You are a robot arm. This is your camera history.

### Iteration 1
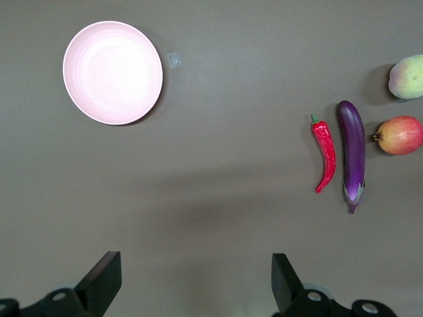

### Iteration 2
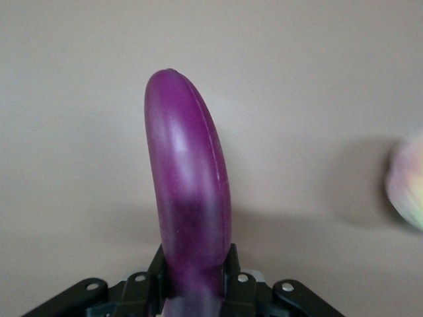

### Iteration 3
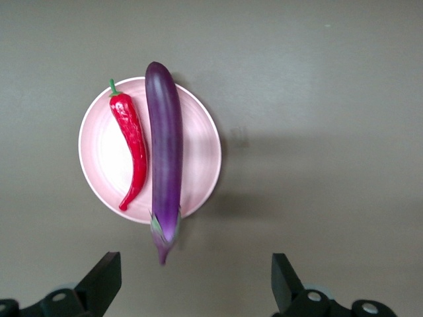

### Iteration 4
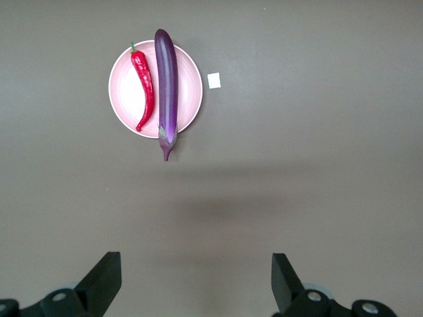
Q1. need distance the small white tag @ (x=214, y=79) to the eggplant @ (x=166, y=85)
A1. Roughly 10.9 centimetres

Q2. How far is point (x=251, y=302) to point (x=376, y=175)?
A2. Roughly 41.8 centimetres

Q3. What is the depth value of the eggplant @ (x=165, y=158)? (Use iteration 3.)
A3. Roughly 29.9 centimetres

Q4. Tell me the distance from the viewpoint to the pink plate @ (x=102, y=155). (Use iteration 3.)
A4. Roughly 36.2 centimetres

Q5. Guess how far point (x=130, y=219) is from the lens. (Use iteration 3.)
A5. Roughly 36.0 centimetres

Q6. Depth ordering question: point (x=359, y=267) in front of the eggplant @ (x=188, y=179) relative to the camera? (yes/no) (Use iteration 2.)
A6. No

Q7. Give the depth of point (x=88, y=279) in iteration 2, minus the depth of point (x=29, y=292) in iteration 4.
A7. -55.6 centimetres

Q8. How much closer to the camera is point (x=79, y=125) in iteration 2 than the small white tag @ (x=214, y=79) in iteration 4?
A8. 31.6 centimetres

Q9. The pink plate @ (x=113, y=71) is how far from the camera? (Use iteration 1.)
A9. Roughly 51.9 centimetres

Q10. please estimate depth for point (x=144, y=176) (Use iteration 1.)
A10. Roughly 57.0 centimetres

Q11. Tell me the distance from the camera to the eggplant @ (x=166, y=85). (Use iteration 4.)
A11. Roughly 49.0 centimetres

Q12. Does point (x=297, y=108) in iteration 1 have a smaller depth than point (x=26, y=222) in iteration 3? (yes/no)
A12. No

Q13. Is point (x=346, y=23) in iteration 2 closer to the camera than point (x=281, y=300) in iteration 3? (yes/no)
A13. No

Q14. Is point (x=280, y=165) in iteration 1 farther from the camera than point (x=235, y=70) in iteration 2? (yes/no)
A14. Yes

